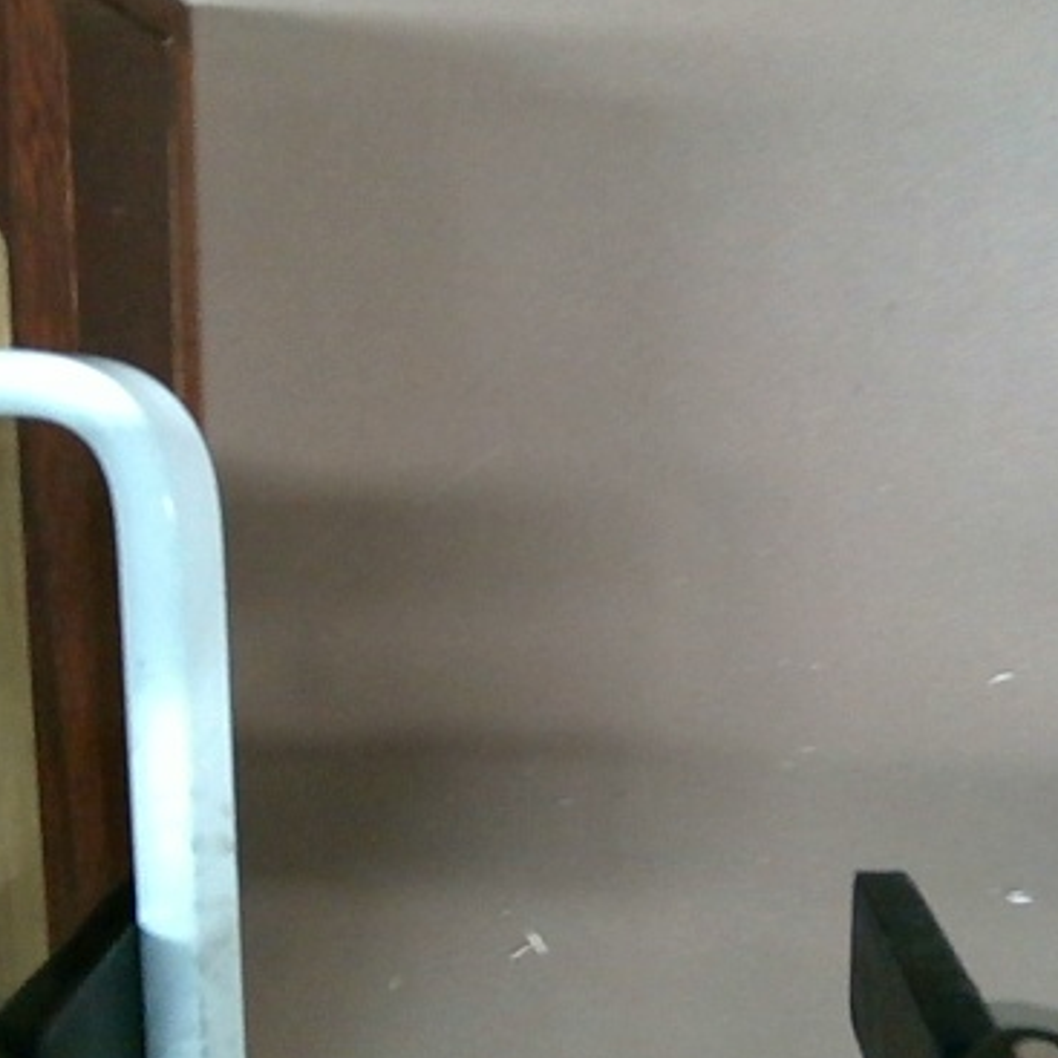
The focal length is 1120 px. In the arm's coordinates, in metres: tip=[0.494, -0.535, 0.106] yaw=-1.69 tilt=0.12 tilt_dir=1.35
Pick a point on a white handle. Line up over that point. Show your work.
White handle: at (134, 425)
Going straight down, the gripper lands at: (607, 721)
Offset right in the picture ≈ -0.032 m
Offset up in the picture ≈ 0.075 m
Picture right, in the arm's axes = (cos(yaw), sin(yaw)) = (cos(-1.69), sin(-1.69)) = (-0.119, -0.993)
Picture up, in the arm's axes = (-sin(yaw), cos(yaw)) = (0.993, -0.119)
Move = offset right × picture right + offset up × picture up = -0.032 × (-0.119, -0.993) + 0.075 × (0.993, -0.119) = (0.078, 0.023) m
Target = tip + move = (0.494, -0.535) + (0.078, 0.023) = (0.572, -0.512) m
Distance to move = √(0.078² + 0.023²) = 0.081 m
Lined up before the move (within 0.02 m)? 0.081 ≥ 0.02, so no
